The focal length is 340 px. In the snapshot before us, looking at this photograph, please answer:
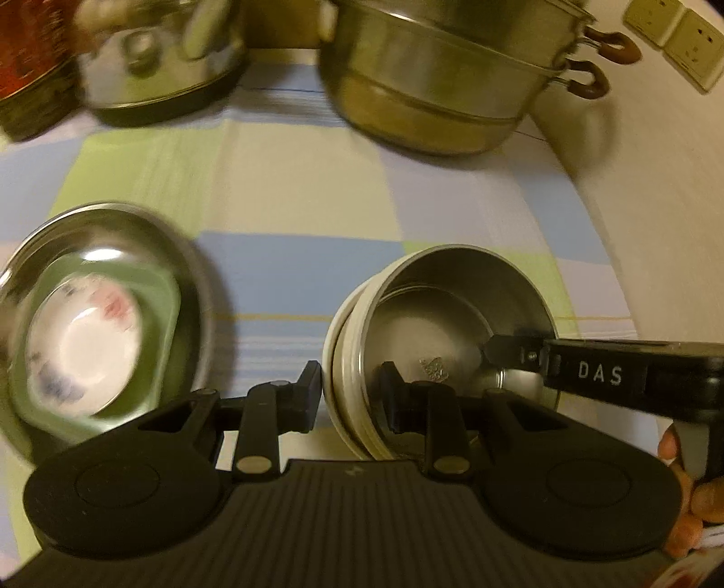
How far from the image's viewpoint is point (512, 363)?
162mm

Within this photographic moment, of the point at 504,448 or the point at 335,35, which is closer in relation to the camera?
the point at 504,448

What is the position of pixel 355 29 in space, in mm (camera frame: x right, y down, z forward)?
(2, -226, 234)

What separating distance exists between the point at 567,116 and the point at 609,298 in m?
0.285

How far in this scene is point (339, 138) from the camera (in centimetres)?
32.8

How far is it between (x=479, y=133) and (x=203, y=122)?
288 mm

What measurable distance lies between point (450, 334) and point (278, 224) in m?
0.160

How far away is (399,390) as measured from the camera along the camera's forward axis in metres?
0.107

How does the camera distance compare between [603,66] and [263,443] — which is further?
[603,66]

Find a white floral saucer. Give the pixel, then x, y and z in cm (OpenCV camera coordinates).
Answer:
[86, 335], at (-19.6, 3.6, 18.9)

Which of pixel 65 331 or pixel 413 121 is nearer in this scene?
pixel 65 331

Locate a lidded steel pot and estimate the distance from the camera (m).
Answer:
(163, 59), 0.241 m

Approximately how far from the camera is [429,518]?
0.046 metres

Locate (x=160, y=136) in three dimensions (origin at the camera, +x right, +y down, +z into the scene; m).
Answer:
(-0.204, -0.159, 0.291)

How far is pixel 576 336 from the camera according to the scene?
0.276 metres

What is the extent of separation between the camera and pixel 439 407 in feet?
0.287

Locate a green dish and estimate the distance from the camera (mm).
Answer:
(163, 290), 213 mm

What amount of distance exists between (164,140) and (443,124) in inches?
11.09

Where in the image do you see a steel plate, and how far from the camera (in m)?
[181,253], 0.212 m

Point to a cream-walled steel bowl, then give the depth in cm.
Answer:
[453, 326], 19.6 cm

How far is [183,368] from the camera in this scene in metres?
0.189

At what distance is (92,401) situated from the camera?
0.548 feet

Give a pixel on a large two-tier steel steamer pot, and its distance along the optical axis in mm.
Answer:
[435,91], 253 mm
